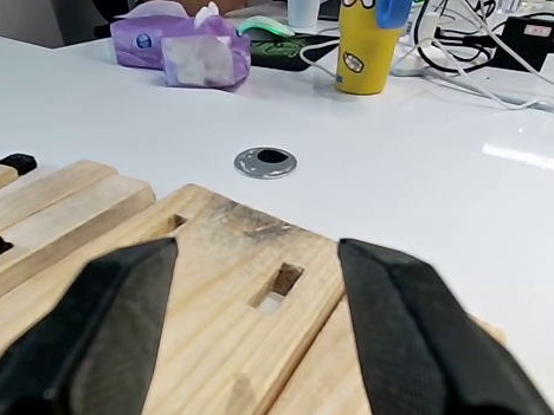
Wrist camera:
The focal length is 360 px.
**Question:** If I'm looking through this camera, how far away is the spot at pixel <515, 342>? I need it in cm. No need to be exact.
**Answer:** 19

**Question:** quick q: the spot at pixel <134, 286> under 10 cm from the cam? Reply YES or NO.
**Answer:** YES

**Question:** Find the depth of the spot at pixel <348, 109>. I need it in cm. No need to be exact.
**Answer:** 46

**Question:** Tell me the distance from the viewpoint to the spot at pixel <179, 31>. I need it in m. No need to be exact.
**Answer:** 0.47

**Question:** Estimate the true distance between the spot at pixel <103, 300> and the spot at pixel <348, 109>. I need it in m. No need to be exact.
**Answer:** 0.44

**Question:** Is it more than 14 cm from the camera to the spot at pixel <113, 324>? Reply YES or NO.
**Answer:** NO

